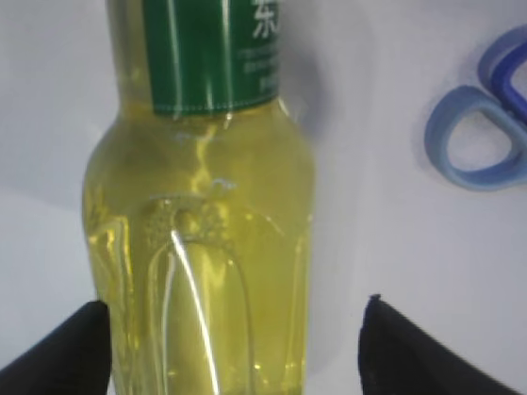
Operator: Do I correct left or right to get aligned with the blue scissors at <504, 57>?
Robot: right
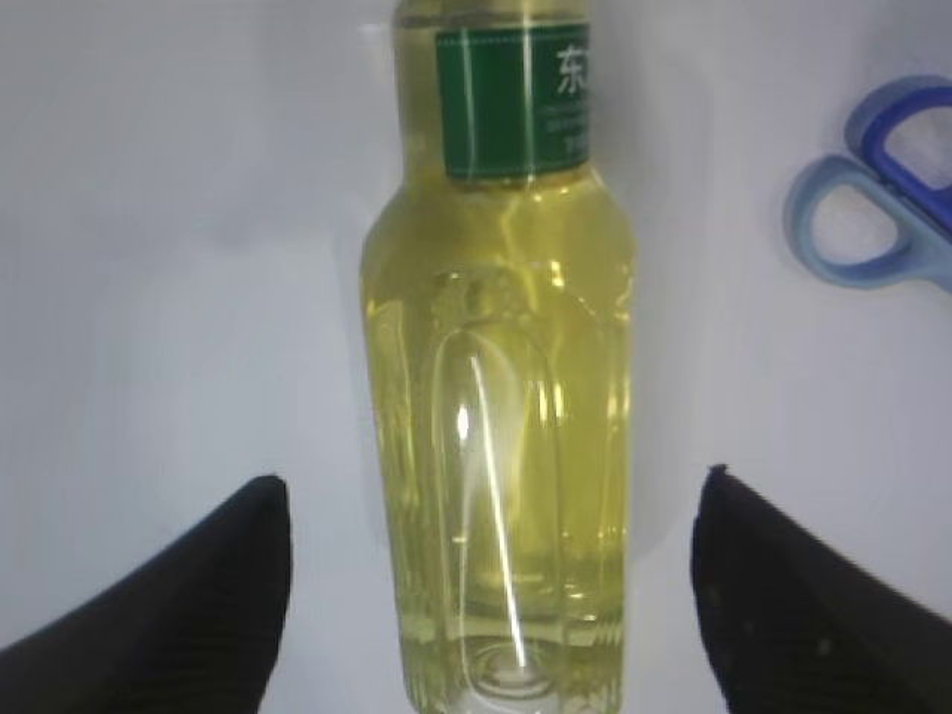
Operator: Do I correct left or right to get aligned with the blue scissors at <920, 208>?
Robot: right
